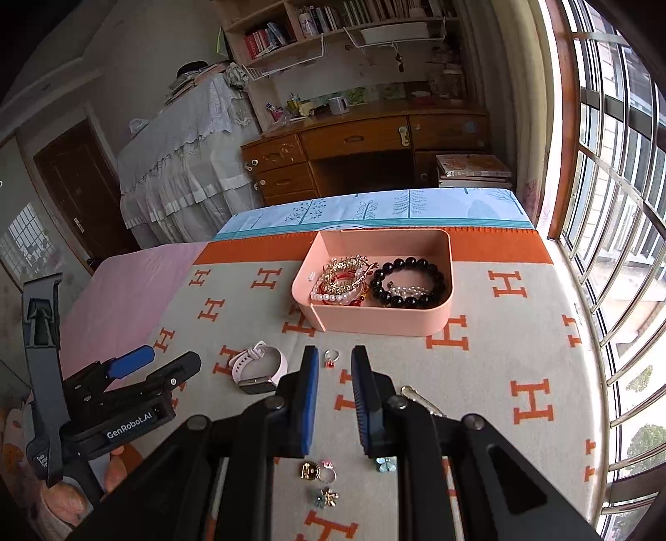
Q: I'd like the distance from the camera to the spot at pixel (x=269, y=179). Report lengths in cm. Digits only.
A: 124.5
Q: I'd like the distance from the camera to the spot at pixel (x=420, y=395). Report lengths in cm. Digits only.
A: 21.1
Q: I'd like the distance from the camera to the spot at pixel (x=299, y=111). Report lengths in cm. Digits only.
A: 123.5
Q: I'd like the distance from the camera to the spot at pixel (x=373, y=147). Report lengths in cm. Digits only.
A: 97.7
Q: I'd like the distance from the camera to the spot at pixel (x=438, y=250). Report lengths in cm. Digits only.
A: 30.7
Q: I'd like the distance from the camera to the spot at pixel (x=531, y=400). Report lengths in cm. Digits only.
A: 16.7
